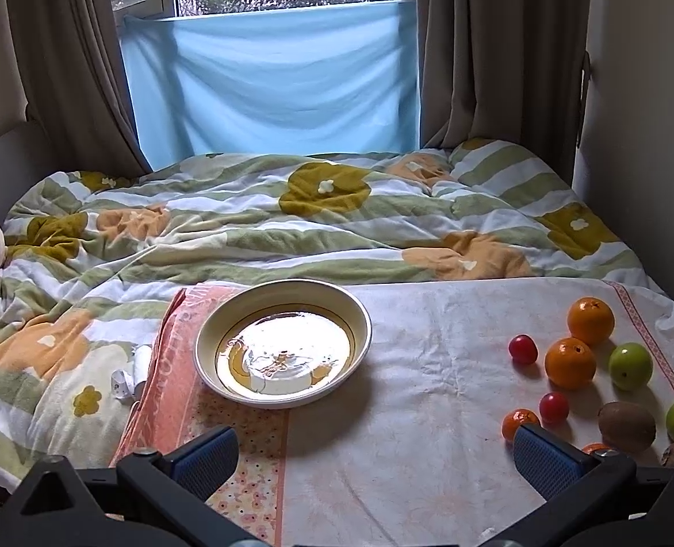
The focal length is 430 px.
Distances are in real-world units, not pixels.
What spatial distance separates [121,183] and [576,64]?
5.761ft

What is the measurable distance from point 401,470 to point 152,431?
0.838 ft

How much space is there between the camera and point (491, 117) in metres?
1.319

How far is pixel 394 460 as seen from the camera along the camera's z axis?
36.1cm

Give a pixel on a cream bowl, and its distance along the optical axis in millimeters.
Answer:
(283, 350), 481 millimeters

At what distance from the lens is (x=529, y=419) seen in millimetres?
348

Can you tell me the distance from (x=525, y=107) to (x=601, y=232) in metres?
0.683

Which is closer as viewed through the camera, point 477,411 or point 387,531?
point 387,531

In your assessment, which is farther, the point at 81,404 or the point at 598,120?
the point at 598,120

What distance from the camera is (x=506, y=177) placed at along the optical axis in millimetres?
1217

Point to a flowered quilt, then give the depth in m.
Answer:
(268, 220), 1.143 m

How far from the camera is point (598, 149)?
1292 mm

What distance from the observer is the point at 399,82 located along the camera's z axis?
155.9 cm

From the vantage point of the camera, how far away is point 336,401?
423 millimetres

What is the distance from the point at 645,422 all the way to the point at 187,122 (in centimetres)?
178.1

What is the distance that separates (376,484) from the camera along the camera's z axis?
0.342 metres

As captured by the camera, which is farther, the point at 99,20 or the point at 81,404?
the point at 99,20

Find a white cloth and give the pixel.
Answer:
(429, 392)

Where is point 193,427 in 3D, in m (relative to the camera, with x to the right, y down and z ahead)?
(-0.151, 0.154, 0.405)

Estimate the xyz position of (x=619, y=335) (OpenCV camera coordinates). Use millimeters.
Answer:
(363, 70, 464)
